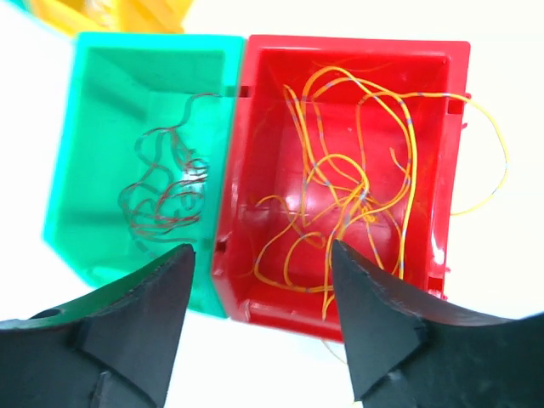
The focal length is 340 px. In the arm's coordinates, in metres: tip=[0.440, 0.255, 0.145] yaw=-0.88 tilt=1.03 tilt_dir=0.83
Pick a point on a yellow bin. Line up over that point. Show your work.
Yellow bin: at (72, 17)
Where the gripper would land: (299, 251)
Offset right in the picture ≈ -0.172 m
Offset up in the picture ≈ 0.188 m
Picture right, in the arm's axes = (cos(yaw), sin(yaw)) = (cos(-0.88), sin(-0.88)) = (0.637, -0.771)
Picture up, in the arm's axes = (-sin(yaw), cos(yaw)) = (0.771, 0.637)
Move = offset right × picture right + offset up × picture up = -0.172 × (0.637, -0.771) + 0.188 × (0.771, 0.637) = (0.035, 0.252) m
Target = tip + move = (0.440, 0.255) + (0.035, 0.252) = (0.475, 0.507) m
Length of the move = √(0.035² + 0.252²) = 0.254 m
Lined up before moving (within 0.02 m)? 0.254 ≥ 0.02, so no
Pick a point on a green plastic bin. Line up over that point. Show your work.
Green plastic bin: at (134, 81)
Where the gripper would land: (299, 251)
Offset right in the picture ≈ -0.124 m
Offset up in the picture ≈ 0.135 m
Picture right, in the arm's axes = (cos(yaw), sin(yaw)) = (cos(-0.88), sin(-0.88)) = (0.637, -0.771)
Picture up, in the arm's axes = (-sin(yaw), cos(yaw)) = (0.771, 0.637)
Move = offset right × picture right + offset up × picture up = -0.124 × (0.637, -0.771) + 0.135 × (0.771, 0.637) = (0.025, 0.182) m
Target = tip + move = (0.440, 0.255) + (0.025, 0.182) = (0.465, 0.437) m
Length of the move = √(0.025² + 0.182²) = 0.184 m
Lined up before moving (within 0.02 m)? 0.184 ≥ 0.02, so no
